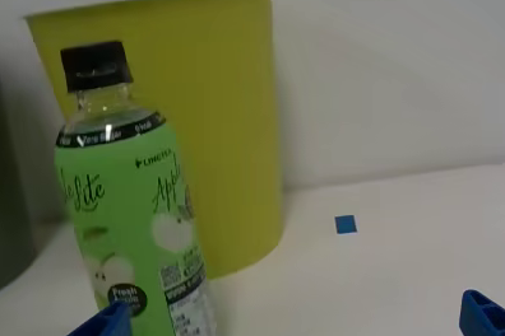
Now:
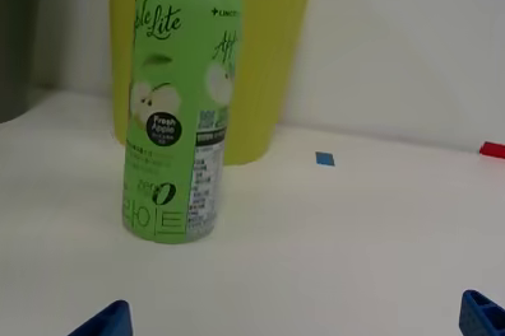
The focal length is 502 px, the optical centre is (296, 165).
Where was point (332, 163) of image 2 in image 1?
[353, 227]
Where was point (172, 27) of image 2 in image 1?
[97, 195]
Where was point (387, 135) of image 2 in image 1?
[410, 169]
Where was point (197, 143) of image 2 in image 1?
[168, 302]
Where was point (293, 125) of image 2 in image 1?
[308, 187]
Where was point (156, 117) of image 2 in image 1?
[114, 290]
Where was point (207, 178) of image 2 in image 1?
[195, 331]
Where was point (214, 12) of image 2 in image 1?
[138, 164]
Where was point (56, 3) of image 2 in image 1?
[39, 138]
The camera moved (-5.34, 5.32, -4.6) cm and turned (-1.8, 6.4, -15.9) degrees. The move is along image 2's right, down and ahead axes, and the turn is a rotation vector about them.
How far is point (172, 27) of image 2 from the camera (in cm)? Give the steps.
Same point in image 1: (97, 195)
Lens distortion: small
Without the rotation = (97, 195) rotated by (1.8, -6.4, 15.9) degrees = (31, 114)
Parallax in x = 31 - 172 = -141 px
Pixels from centre = 31 - 296 = -265 px
Depth = (focal length · move right - pixels from centre · move ahead) / parallax = (502 · (-5.34) - (-265) · (-4.6)) / (-141) = (-2680.68 - 1219) / (-141) = -3899.68 / (-141) = 27.7 cm
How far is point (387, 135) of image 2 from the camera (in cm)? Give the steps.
Same point in image 1: (410, 169)
Lens distortion: small
Without the rotation = (410, 169) rotated by (1.8, -6.4, 15.9) degrees = (350, 176)
Parallax in y = 176 - 135 = 41 px
Pixels from centre = 176 - 165 = 11 px
Depth = (focal length · move down - pixels from centre · move ahead) / parallax = (502 · 5.32 - 11 · (-4.6)) / 41 = (2670.64 - (-50.6)) / 41 = 2721.24 / 41 = 66.4 cm
